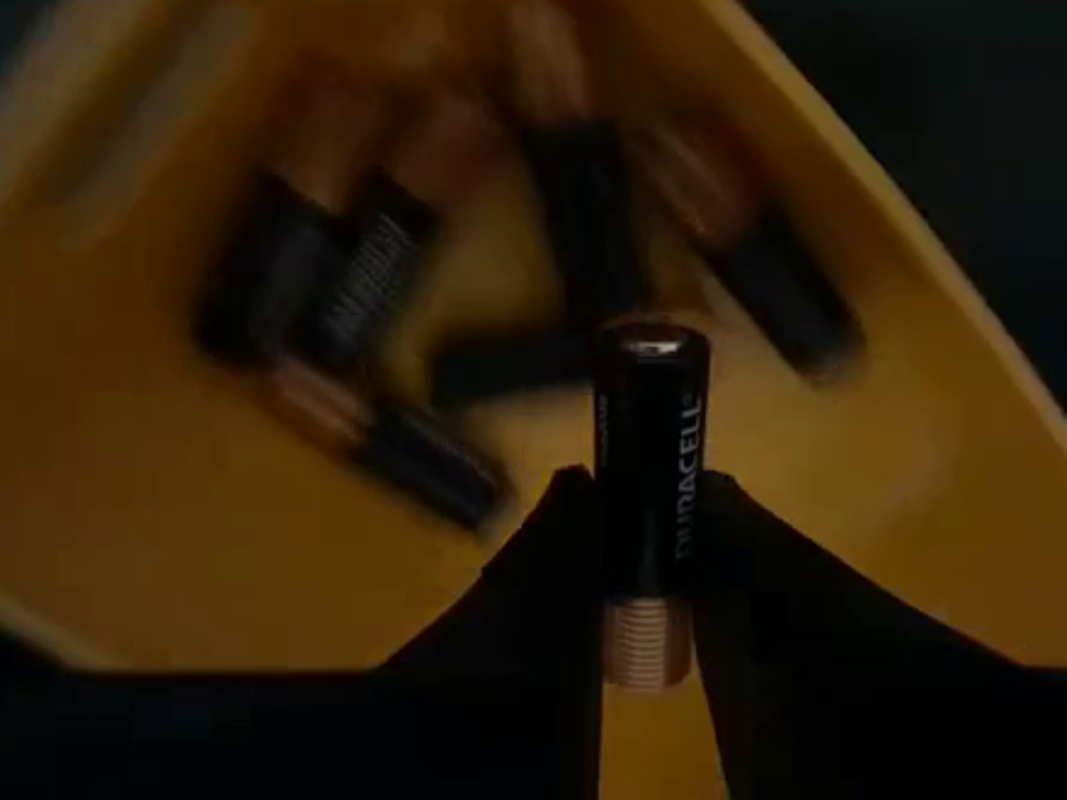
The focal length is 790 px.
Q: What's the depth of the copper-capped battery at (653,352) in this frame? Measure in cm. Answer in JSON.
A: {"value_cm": 8.2}
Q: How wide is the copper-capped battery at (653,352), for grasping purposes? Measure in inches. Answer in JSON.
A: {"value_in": 0.4}
